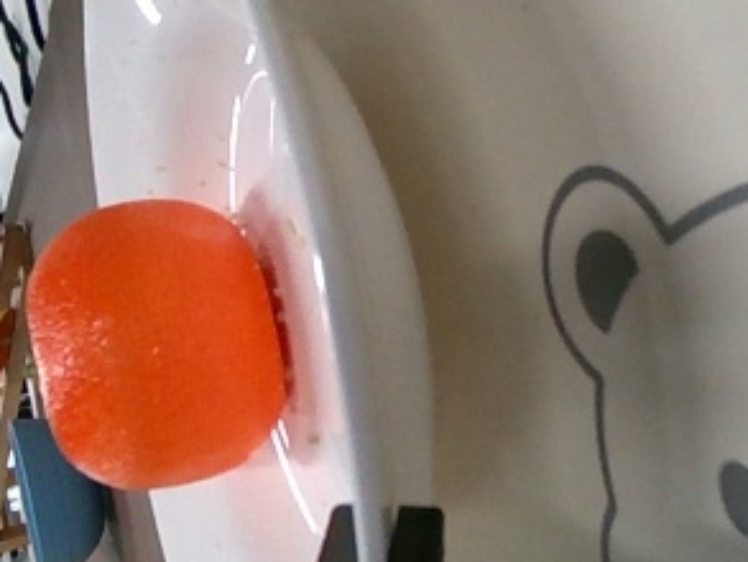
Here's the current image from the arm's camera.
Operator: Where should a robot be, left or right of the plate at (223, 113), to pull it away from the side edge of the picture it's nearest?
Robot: right
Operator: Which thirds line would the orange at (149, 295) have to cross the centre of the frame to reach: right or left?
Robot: right
